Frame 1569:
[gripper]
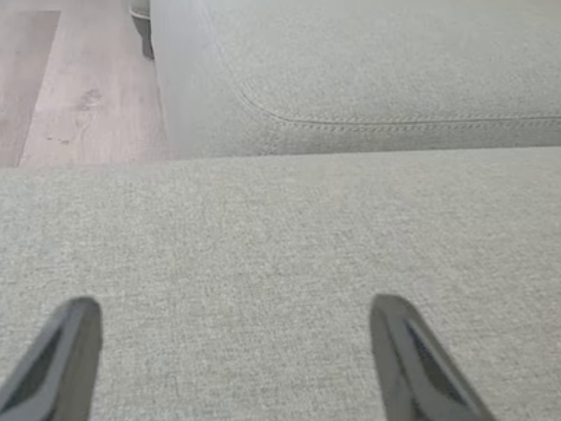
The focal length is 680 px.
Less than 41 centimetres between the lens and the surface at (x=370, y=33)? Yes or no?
No.
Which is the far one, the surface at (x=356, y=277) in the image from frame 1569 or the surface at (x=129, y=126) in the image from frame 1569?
The surface at (x=129, y=126) in the image from frame 1569.
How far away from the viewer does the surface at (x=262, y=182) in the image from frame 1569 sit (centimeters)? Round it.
35 centimetres.
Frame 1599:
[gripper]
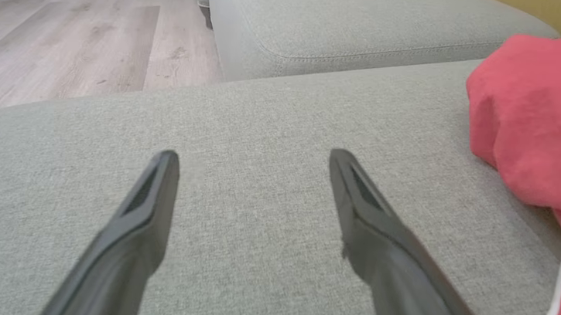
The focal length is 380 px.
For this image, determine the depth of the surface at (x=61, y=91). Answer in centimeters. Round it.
120 centimetres.
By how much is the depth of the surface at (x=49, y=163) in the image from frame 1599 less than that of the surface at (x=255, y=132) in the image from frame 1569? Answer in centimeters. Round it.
31 centimetres.
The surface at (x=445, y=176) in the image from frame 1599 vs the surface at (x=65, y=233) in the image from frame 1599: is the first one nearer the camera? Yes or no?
No.
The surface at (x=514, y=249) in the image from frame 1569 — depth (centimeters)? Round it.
29 centimetres.
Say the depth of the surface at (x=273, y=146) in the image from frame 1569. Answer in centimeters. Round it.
57 centimetres.
